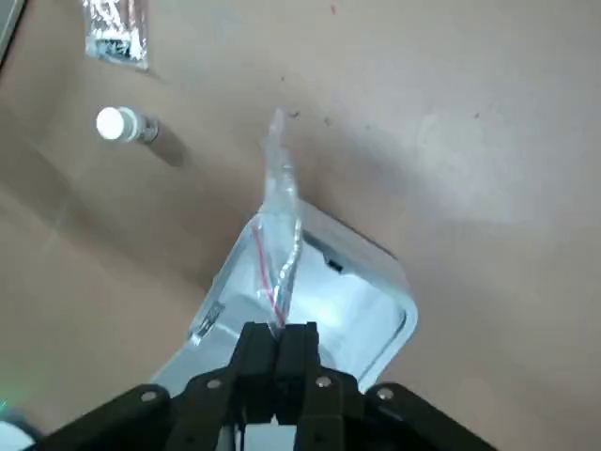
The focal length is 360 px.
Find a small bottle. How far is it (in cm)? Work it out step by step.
Pixel: (119, 124)
Endpoints: (96, 122), (158, 127)
Size in pixels = √((158 − 96)² + (127 − 122)²) = 62 px
Actual size ≈ 6.5 cm
Distance from the camera = focal length × actual size ÷ size in pixels = 360 × 6.5 ÷ 62 = 37.7 cm
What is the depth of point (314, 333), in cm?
13.4
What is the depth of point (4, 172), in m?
0.448
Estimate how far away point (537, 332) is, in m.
0.363
